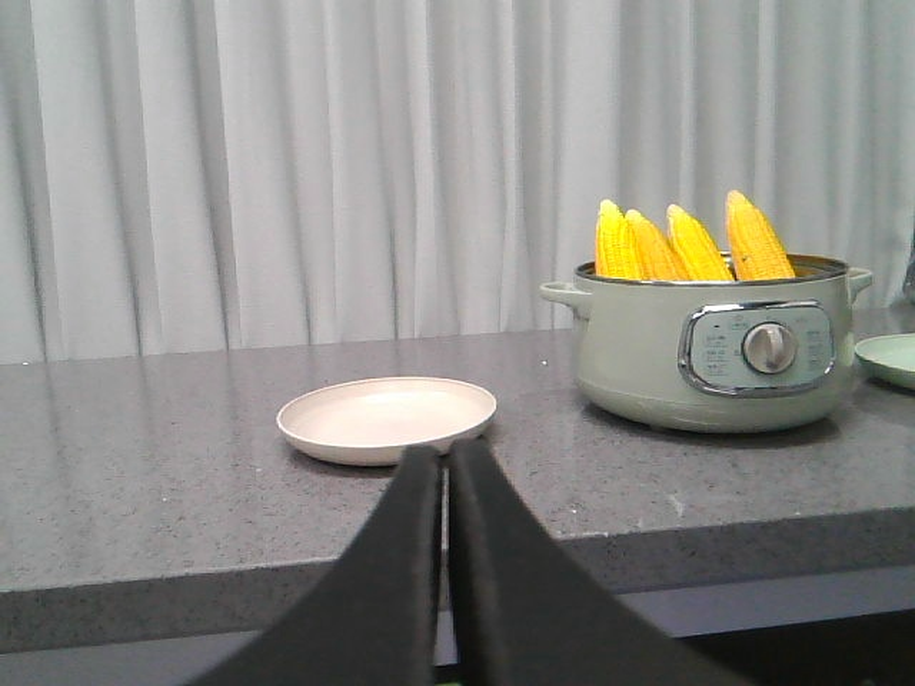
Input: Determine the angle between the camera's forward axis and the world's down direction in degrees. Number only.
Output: 77
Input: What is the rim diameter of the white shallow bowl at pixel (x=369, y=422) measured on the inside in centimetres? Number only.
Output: 18.5
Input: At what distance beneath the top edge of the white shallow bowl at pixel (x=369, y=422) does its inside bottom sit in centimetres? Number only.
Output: 2.0
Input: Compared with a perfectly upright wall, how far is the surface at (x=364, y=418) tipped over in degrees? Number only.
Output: 87
